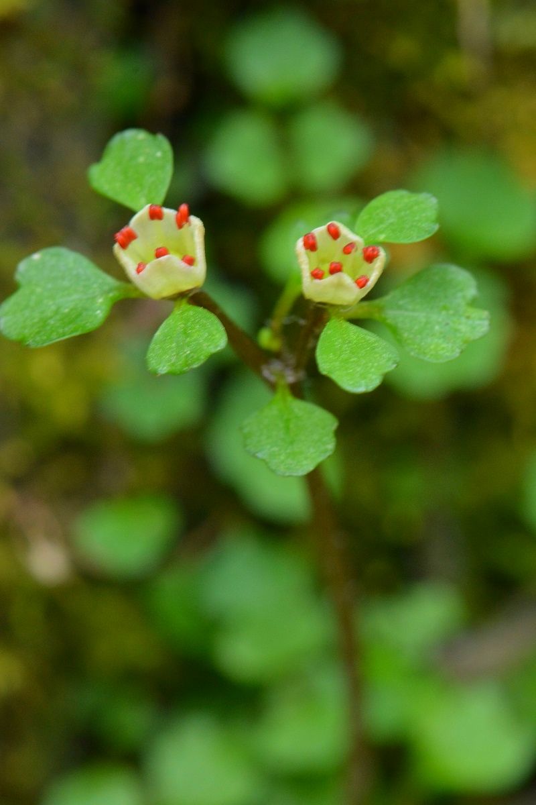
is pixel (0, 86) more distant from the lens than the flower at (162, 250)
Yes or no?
Yes.
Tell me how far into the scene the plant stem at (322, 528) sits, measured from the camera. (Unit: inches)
~2.9 inches.
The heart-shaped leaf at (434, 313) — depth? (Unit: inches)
~2.5 inches.
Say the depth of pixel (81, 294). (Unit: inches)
~2.5 inches.
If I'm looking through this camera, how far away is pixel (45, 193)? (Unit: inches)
~4.3 inches.
